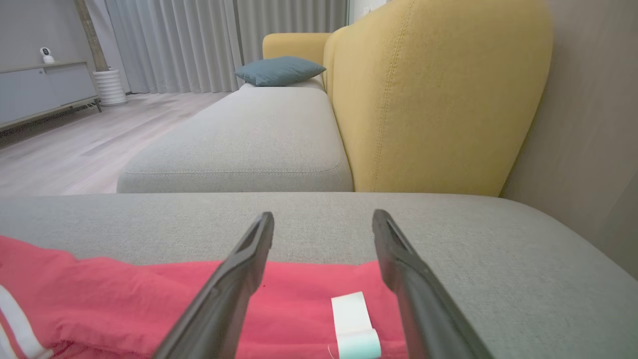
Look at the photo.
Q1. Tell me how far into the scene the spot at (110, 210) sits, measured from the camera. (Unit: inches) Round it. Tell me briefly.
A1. Somewhere near 14 inches.

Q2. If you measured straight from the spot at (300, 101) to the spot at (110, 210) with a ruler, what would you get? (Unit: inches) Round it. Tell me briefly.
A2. Around 34 inches, point to point.

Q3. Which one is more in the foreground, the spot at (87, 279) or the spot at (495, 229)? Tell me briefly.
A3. Closer: the spot at (87, 279)

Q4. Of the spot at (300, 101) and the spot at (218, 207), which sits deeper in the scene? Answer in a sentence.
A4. The spot at (300, 101) sits farther back.

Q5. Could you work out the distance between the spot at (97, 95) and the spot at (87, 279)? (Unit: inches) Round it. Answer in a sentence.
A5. My estimate is 129 inches.

